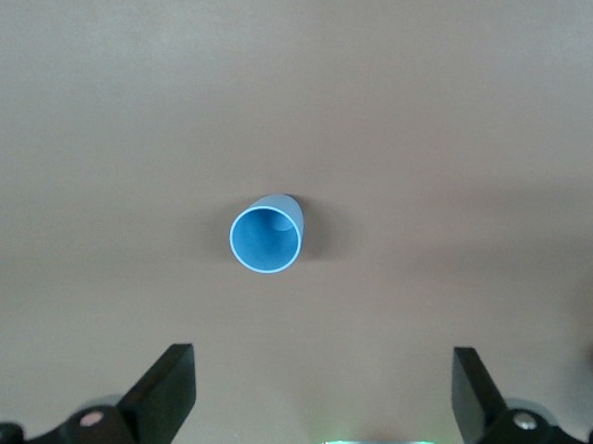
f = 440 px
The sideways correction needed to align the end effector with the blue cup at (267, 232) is 10.0 centimetres left.
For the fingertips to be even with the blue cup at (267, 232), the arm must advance 40.0 centimetres.
